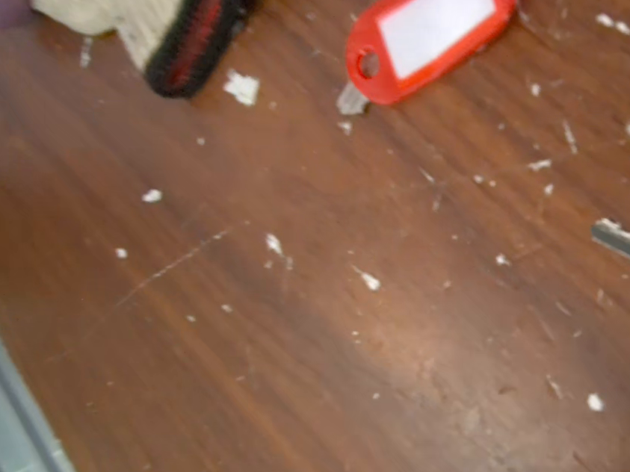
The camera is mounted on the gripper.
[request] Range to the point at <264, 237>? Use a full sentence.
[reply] Along the camera's viewing axis, the point at <264, 237> is 16.6 centimetres out.
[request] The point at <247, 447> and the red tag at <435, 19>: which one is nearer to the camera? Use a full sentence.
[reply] Of the point at <247, 447> and the red tag at <435, 19>, nearest the camera position is the red tag at <435, 19>.
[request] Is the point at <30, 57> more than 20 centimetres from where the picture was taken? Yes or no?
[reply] Yes
